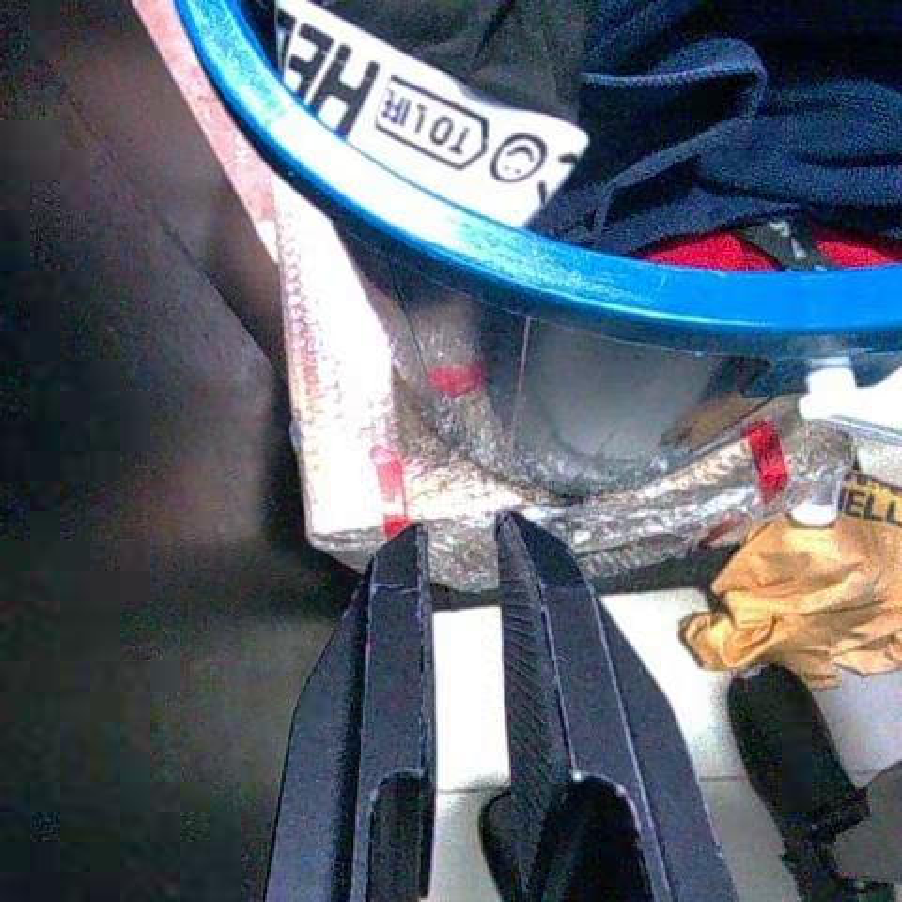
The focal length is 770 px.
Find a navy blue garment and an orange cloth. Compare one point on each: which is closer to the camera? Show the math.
Navy blue garment: pixel (733, 111), depth ≈ 18.9 cm
Orange cloth: pixel (818, 600), depth ≈ 59.2 cm
Depths: 18.9 < 59.2
Closer: navy blue garment
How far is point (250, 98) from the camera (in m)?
0.201
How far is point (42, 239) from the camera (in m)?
0.255
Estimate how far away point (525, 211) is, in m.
0.195
